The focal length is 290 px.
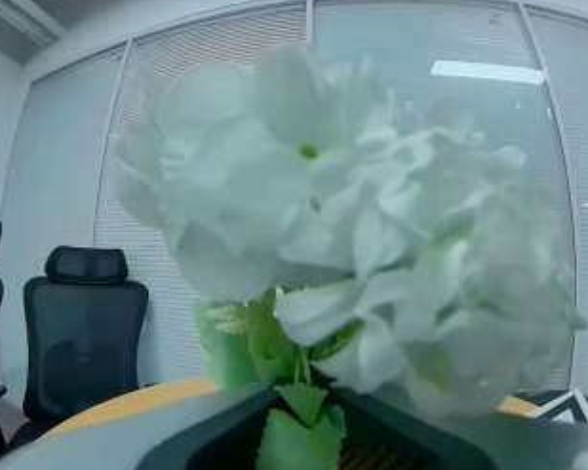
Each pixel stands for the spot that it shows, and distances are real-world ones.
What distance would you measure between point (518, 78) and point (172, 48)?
5.802ft

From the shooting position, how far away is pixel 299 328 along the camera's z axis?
0.089 meters

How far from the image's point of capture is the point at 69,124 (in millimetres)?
1490

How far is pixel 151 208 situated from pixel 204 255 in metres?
0.029

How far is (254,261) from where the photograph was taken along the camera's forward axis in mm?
95

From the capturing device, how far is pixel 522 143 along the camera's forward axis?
966 mm

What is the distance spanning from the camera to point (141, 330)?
1.214 meters

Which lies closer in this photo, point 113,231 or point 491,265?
point 491,265

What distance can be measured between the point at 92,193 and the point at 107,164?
172mm

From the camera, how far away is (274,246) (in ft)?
0.301

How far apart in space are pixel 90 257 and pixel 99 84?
3.646 feet

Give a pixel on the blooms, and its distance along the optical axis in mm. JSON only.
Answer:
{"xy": [345, 215], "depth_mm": 88}

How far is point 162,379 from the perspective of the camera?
1166 mm

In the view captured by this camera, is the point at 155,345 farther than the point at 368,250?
Yes

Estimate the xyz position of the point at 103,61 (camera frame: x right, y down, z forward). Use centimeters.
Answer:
(-122.6, -110.8, 150.6)

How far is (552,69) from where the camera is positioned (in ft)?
3.165

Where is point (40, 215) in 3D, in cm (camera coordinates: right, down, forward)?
(-154.8, -12.1, 145.0)

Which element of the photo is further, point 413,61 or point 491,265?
point 413,61
